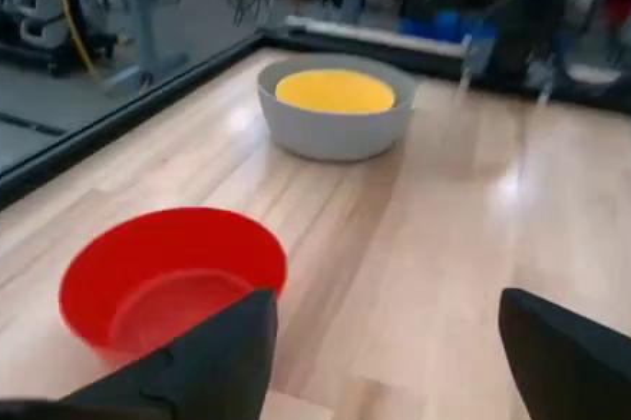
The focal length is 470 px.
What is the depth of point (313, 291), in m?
0.306
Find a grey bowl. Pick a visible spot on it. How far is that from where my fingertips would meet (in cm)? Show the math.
Where the fingertips would meet: pixel (392, 313), depth ~ 11.0 cm
Grey bowl: pixel (324, 135), depth ~ 41.8 cm
Forward = object depth - fingertip depth = 41.8 - 11.0 = 30.8 cm
Right of the fingertips ~ -3.2 cm
Down from the fingertips ~ -10.6 cm
Total distance = sqrt(forward**2 + right**2 + down**2) = sqrt(30.8**2 + (-3.2)**2 + (-10.6)**2) = 32.7 cm
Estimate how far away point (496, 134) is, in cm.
53.9
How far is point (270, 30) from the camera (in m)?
0.720
